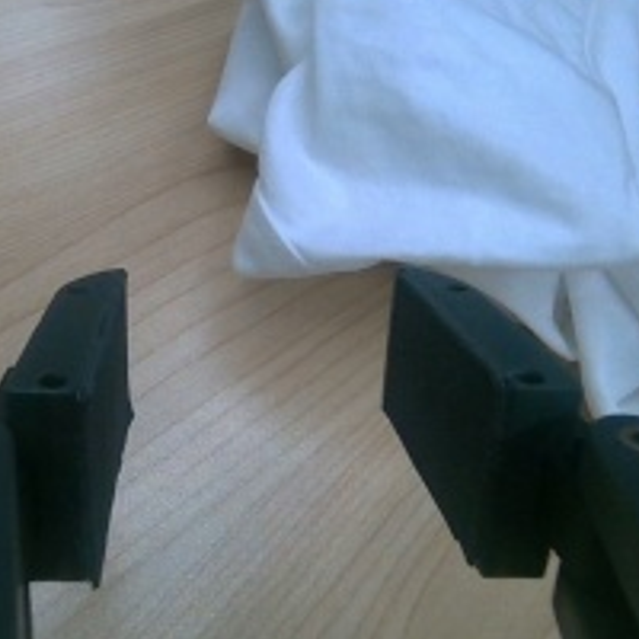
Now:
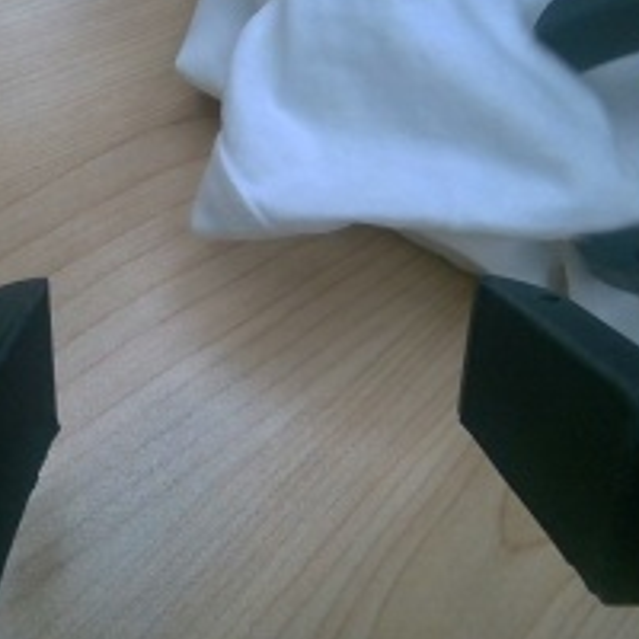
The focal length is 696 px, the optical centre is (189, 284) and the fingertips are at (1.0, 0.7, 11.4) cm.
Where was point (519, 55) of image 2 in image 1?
[528, 110]
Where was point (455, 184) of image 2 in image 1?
[473, 225]
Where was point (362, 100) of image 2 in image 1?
[387, 150]
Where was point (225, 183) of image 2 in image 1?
[264, 227]
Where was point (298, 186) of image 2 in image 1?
[331, 229]
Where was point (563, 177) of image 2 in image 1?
[571, 218]
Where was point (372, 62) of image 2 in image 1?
[394, 117]
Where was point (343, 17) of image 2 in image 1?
[366, 79]
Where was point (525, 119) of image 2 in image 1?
[535, 167]
